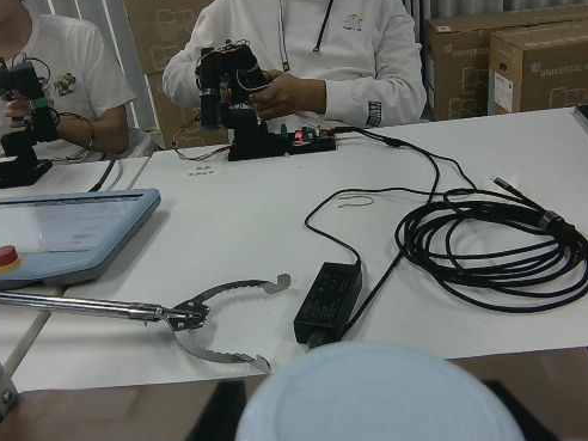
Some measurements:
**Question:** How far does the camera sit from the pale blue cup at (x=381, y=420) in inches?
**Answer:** 5 in

